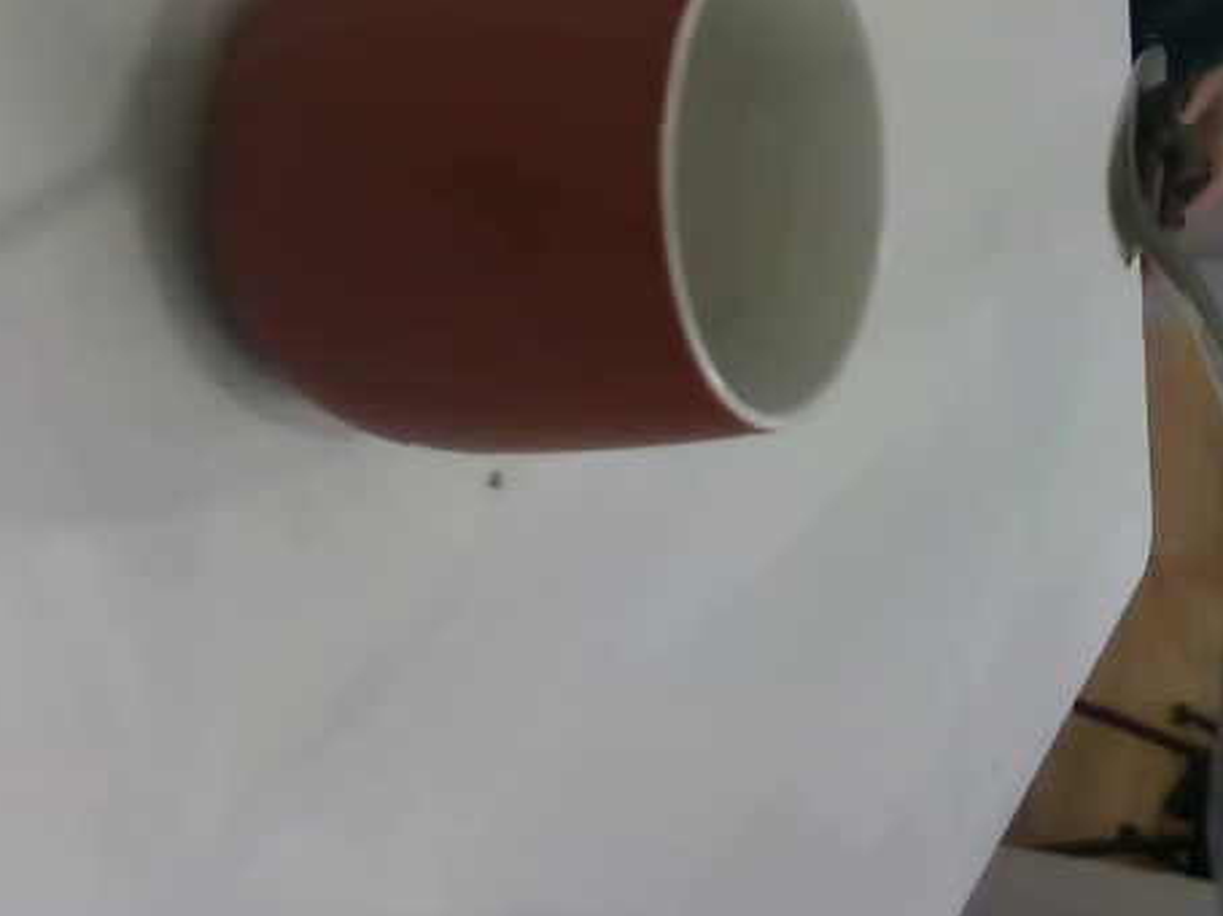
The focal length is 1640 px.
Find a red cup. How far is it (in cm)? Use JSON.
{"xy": [542, 157], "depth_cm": 22.7}
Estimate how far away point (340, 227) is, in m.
0.246
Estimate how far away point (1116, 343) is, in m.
0.778
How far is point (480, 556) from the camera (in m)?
0.346
